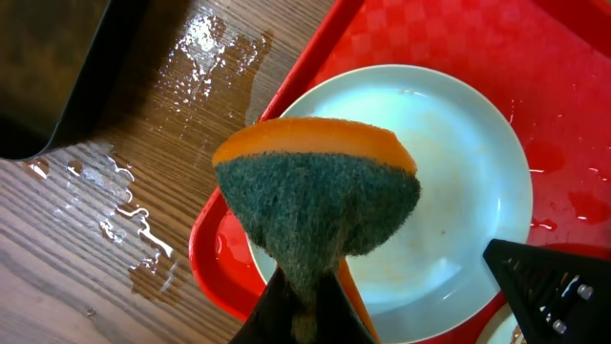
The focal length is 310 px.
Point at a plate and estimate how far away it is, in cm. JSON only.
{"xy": [425, 281], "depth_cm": 22.4}
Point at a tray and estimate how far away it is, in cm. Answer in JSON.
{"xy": [495, 42], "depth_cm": 20.4}
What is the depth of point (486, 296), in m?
0.212
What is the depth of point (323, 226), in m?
0.077
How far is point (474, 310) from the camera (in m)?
0.212
